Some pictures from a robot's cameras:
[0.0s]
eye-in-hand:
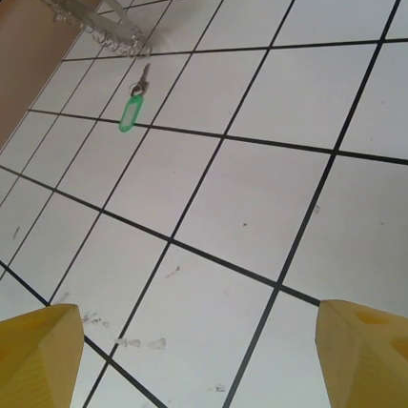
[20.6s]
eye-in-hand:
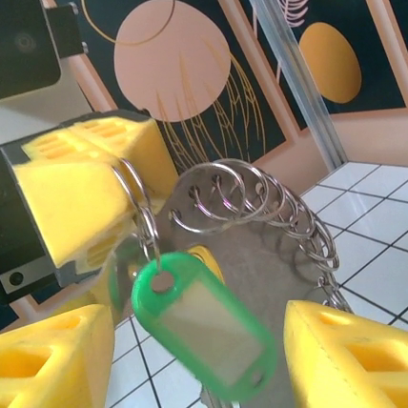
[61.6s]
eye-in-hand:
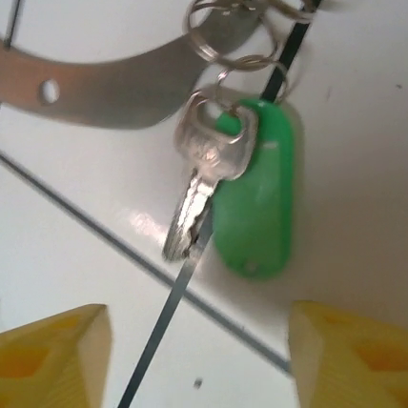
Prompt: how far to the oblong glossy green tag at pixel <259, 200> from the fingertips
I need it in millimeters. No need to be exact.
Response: ~34mm

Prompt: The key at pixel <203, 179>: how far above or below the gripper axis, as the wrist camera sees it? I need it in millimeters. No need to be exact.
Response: 25mm up

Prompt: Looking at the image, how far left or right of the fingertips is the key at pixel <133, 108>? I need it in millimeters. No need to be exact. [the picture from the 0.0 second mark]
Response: 68mm to the left

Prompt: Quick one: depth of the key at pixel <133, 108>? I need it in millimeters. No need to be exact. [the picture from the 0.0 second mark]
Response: ~429mm

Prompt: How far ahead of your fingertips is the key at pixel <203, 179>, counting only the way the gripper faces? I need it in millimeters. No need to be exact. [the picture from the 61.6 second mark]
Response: ~29mm

